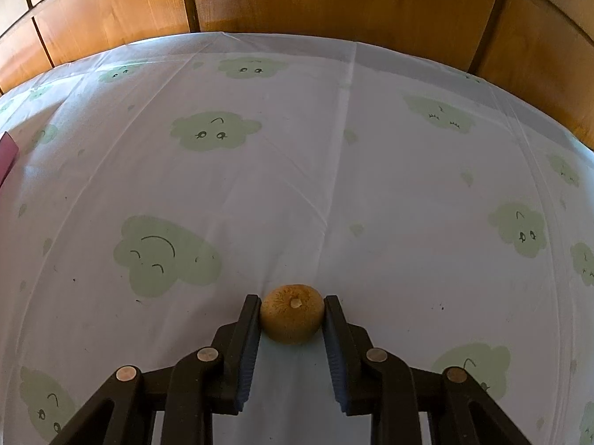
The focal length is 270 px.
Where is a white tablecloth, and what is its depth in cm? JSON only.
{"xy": [340, 170], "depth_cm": 16.1}
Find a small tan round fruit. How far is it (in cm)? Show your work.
Position in the image: (291, 318)
Edge pixels: (260, 314), (323, 314)
Apparent size = 323 − 260 = 63 px
Physical size ≈ 2.6 cm
Distance = focal length × physical size / apparent size = 270 × 2.6 / 63 = 11.1 cm
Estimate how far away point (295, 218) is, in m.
0.144
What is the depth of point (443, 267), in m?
0.132
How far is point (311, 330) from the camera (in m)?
0.105
